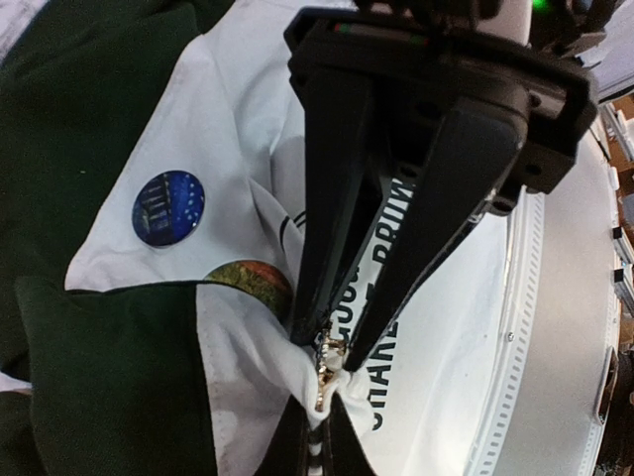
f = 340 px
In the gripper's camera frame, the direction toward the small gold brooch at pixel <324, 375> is up.
